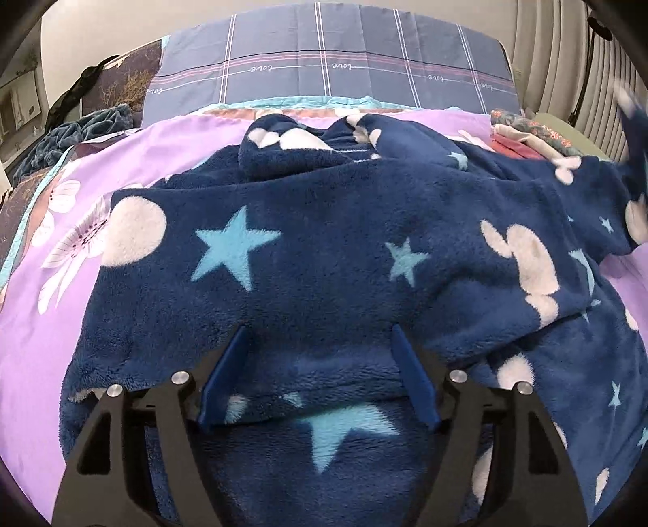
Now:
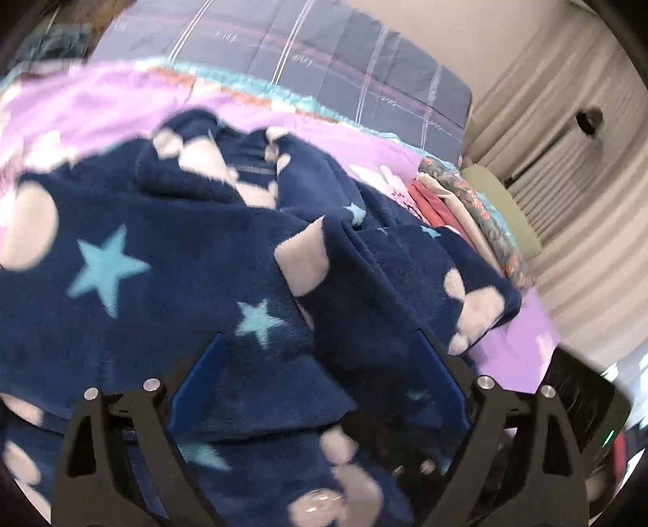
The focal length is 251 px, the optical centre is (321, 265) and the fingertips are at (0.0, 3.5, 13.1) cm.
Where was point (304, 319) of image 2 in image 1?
[446, 247]
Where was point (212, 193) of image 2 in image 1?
[324, 161]
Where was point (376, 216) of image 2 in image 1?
[476, 162]
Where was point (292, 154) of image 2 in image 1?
[380, 127]
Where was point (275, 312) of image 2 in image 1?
[418, 248]
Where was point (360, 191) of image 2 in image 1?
[454, 142]
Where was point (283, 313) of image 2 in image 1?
[426, 246]
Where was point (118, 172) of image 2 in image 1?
[219, 174]
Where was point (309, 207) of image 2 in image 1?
[418, 159]
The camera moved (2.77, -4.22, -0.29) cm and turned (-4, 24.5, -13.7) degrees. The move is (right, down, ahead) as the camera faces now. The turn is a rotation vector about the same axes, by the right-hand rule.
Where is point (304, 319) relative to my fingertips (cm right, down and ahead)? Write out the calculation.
Match in image 1: (446, 247)
Lens distortion: small
With the camera's turn undone = (446, 247) rotated by (4, -24.5, 13.7) degrees = (333, 247)
Parallax in y = 247 - 319 = -72 px
Pixels from centre = 247 - 265 = -18 px
Depth = (focal length · move down - pixels from centre · move ahead) / parallax = (251 · (-4.22) - (-18) · (-0.29)) / (-72) = (-1059.22 - 5.22) / (-72) = -1064.44 / (-72) = 14.8 cm
Right of the camera = (x - centre x) · depth / focal length = (304 - 321) · 14.8 / 251 = -1.0 cm
Down from the camera = (y - centre y) · depth / focal length = (319 - 265) · 14.8 / 251 = 3.2 cm
Offset = (right, down, depth) - fingertips = (-1.0, 3.2, 14.8) - (0.0, 3.5, 13.1) = (-1.0, -0.3, 1.7) cm
Between the fingers? no
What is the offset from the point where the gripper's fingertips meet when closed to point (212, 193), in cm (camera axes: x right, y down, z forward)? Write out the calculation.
Match in image 1: (324, 161)
Lens distortion: significant, but it mostly cancels in the depth
With the camera's turn undone = (324, 161) rotated by (4, -24.5, 13.7) degrees = (241, 122)
Parallax in y = 122 - 193 = -71 px
Pixels from centre = 122 - 265 = -143 px
Depth = (focal length · move down - pixels from centre · move ahead) / parallax = (251 · (-4.22) - (-143) · (-0.29)) / (-71) = (-1059.22 - 41.47) / (-71) = -1100.69 / (-71) = 15.5 cm
Right of the camera ≈ -7.4 cm
Down from the camera ≈ -4.9 cm
Offset = (right, down, depth) - fingertips = (-7.4, -4.9, 15.5) - (0.0, 3.5, 13.1) = (-7.4, -8.4, 2.4) cm
Between the fingers? no
